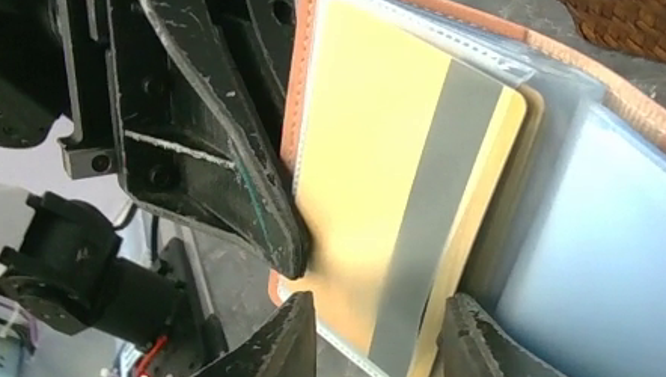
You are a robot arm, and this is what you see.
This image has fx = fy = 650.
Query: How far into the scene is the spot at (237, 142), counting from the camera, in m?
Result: 0.182
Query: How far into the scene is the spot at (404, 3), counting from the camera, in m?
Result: 0.144
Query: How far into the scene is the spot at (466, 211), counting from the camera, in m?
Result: 0.132
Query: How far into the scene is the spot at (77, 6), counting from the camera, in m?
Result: 0.211
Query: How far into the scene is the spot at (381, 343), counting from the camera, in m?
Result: 0.160
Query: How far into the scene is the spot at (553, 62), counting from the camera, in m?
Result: 0.121
